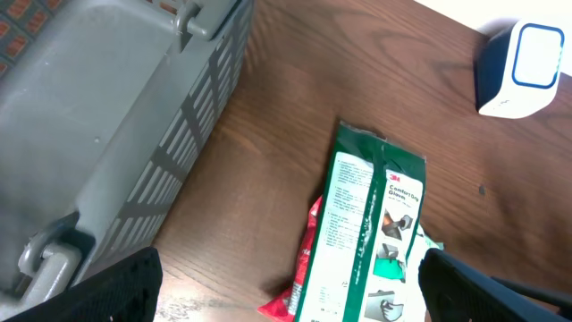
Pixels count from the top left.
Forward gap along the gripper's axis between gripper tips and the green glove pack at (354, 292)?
about 15.9 centimeters
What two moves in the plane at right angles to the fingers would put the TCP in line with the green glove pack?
right: 7.6 centimeters, down: 20.6 centimeters
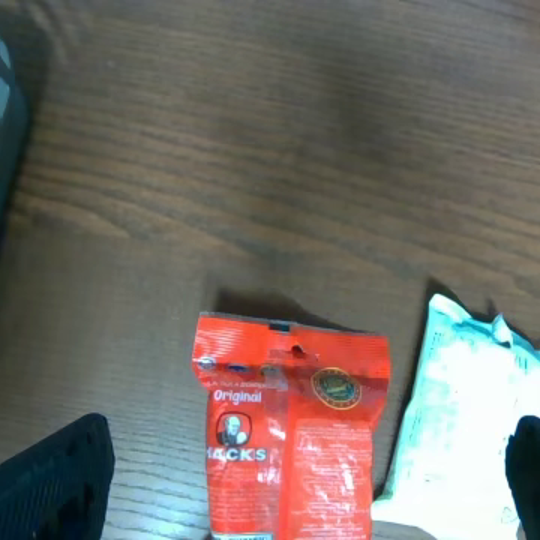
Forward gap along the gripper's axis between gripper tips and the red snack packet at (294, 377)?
about 13.9 centimeters
